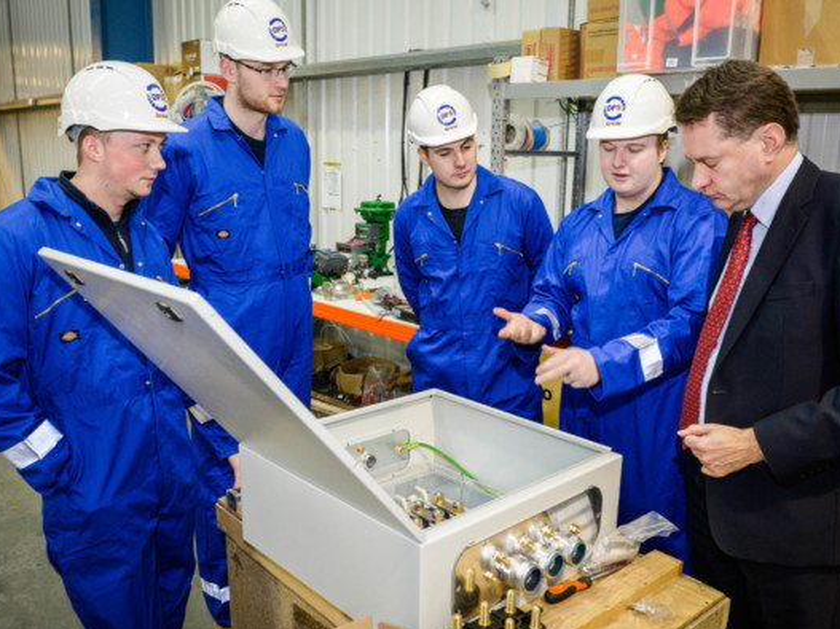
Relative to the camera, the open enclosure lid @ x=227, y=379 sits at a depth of 122 cm.
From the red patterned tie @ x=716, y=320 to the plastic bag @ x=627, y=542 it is 44 cm.
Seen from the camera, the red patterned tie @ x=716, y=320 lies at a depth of 158 cm.
